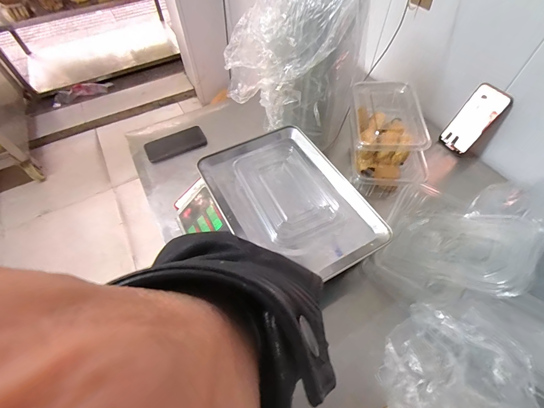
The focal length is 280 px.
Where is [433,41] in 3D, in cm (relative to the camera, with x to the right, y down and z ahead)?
(41.6, -41.9, 72.7)

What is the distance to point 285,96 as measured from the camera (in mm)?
622

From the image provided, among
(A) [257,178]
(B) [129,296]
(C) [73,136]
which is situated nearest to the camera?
(B) [129,296]

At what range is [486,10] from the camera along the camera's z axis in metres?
0.61

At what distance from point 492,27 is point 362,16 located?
0.29 meters

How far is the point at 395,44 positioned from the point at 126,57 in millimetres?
2391

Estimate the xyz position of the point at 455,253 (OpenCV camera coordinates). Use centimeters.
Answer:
(33.5, 9.1, 51.7)

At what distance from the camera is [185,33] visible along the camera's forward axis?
179.3 cm

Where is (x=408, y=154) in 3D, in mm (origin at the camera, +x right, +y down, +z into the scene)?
(273, -100, 567)

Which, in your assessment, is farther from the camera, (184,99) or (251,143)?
(184,99)

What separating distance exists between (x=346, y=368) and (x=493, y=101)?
66.3 cm

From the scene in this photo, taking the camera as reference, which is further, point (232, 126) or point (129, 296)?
point (232, 126)

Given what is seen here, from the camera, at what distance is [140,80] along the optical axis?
2284 millimetres

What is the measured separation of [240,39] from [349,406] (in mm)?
712

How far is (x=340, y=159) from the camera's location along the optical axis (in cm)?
81.0

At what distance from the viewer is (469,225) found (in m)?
0.52

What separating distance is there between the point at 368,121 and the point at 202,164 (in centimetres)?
38.2

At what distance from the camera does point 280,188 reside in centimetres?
54.4

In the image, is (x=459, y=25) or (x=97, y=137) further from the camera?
(x=97, y=137)

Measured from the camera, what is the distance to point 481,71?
25.76 inches

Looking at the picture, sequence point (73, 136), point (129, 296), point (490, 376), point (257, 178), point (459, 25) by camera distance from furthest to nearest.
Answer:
point (73, 136) → point (459, 25) → point (257, 178) → point (490, 376) → point (129, 296)

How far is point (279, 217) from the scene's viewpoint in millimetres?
513

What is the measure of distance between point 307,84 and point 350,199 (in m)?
0.27
